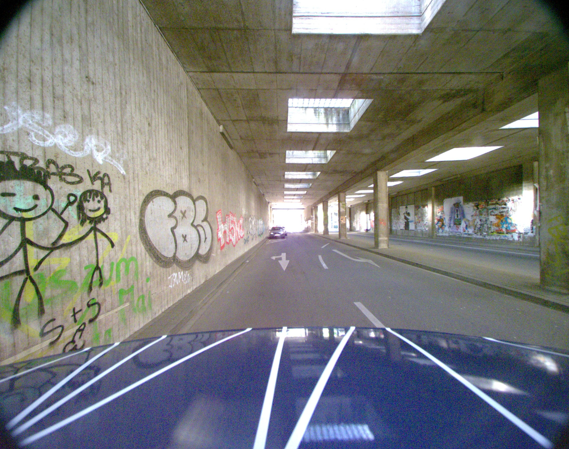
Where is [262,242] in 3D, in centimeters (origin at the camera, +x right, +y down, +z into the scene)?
(-206, 165, 1847)

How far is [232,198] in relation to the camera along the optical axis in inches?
340

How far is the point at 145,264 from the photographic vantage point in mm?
3075

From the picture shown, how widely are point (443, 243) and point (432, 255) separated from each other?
7456 mm

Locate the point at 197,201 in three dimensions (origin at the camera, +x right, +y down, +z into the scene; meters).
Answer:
(-2.19, -0.58, 5.07)

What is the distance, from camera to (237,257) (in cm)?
921

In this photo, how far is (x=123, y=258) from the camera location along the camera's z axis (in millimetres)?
2669

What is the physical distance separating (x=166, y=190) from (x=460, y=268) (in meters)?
8.45

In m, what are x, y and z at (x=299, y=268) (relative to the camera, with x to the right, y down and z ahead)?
(0.55, 1.68, 7.57)

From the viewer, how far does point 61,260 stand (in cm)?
194

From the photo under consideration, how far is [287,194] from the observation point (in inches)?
882

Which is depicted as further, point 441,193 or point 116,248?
point 441,193

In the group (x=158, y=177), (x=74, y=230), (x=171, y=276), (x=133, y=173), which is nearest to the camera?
(x=74, y=230)

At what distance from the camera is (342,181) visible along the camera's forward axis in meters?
15.4

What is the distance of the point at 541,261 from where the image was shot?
384cm

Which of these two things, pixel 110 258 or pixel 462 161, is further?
pixel 462 161

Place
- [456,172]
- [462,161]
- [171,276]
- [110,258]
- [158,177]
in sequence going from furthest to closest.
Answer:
[456,172]
[462,161]
[171,276]
[158,177]
[110,258]

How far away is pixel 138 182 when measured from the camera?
3010 millimetres

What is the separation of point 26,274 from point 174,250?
2.30 metres

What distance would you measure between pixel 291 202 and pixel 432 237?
18.1m

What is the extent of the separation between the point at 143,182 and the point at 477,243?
18664 mm

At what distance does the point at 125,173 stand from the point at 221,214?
412 cm

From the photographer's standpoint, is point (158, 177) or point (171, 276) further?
point (171, 276)
